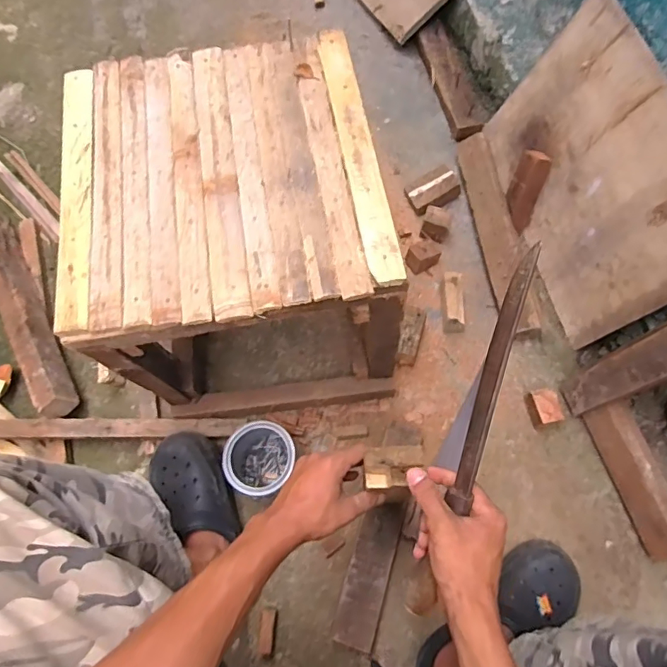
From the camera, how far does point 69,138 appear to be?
2.064 feet

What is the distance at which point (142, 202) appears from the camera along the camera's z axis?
593 mm

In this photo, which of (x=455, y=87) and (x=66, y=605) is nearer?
(x=66, y=605)

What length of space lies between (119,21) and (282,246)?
1132mm

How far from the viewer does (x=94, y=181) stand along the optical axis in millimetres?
604

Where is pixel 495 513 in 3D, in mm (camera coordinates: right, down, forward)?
(147, 163, 458)

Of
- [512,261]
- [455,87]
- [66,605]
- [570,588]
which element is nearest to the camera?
[66,605]

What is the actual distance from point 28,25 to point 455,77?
108.1cm

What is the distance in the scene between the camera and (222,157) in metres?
0.603

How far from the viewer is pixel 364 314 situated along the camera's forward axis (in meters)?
0.597

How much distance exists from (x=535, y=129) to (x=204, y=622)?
3.148 feet

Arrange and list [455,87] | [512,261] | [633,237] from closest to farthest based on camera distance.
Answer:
[633,237] < [512,261] < [455,87]

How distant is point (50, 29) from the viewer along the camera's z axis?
129.1 centimetres

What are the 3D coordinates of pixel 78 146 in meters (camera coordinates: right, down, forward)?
(-0.313, -0.229, 0.621)

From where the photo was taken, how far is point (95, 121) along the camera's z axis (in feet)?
2.088

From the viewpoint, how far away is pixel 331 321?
3.163 feet

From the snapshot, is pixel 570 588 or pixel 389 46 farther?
pixel 389 46

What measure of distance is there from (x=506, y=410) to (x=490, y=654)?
0.524m

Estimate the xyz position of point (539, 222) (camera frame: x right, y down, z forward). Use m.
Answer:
(0.393, -0.211, 0.966)

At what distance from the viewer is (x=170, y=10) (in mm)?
1288

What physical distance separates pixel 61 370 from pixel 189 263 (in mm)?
484

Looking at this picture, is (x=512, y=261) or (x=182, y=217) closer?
(x=182, y=217)

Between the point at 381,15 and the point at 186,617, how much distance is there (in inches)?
49.72
